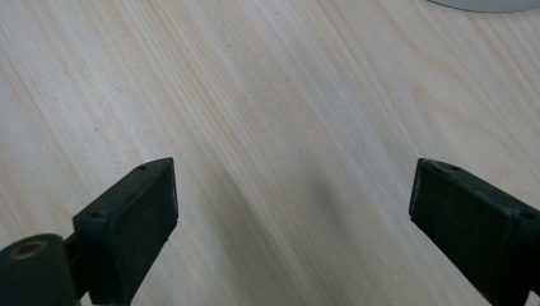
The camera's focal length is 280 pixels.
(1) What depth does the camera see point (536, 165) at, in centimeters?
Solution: Looks like 14.5 cm.
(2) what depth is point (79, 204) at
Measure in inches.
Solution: Approximately 4.9 in.
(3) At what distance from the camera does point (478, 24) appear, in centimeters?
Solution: It's roughly 14.9 cm from the lens.
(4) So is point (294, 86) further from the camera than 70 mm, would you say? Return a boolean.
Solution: True
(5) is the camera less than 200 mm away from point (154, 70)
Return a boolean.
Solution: True
